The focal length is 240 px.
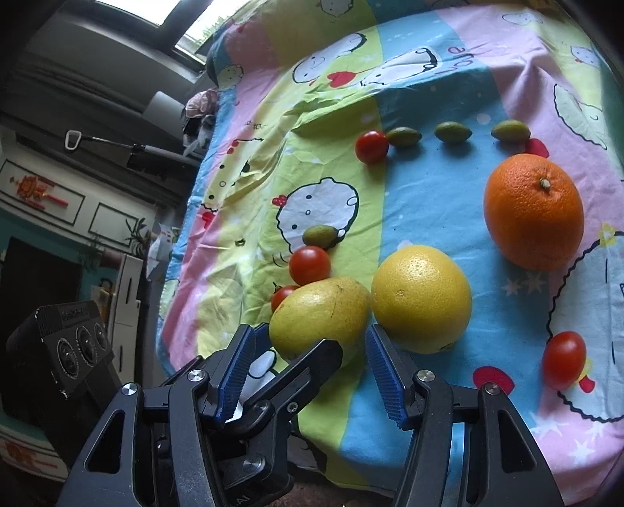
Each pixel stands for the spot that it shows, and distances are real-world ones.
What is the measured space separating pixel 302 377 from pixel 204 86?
139.0 centimetres

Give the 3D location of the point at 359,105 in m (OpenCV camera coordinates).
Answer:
(0.047, -0.156, 0.191)

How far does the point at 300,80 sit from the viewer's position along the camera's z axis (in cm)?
34.3

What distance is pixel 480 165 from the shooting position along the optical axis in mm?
133

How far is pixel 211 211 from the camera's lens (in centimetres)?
35.9

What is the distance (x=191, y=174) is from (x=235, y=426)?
1.456 meters

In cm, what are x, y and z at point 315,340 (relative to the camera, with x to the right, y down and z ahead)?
(0.3, 3.8, 12.0)

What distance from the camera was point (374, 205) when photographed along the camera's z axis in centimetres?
18.4

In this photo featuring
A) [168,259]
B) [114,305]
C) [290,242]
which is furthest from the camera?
[114,305]

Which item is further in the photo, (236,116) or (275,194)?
(236,116)

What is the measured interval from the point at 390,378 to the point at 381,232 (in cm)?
11.9

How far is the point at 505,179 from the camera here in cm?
8.2

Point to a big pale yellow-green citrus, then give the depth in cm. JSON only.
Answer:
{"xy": [316, 316], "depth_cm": 12.3}

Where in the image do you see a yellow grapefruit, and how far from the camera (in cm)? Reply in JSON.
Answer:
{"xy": [421, 300], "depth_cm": 9.5}

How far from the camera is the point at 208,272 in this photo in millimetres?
309

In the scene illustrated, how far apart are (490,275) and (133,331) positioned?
7.355 ft

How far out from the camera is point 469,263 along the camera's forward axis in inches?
4.91

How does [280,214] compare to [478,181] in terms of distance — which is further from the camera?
[280,214]

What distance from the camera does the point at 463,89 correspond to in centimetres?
13.2

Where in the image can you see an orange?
(534, 211)
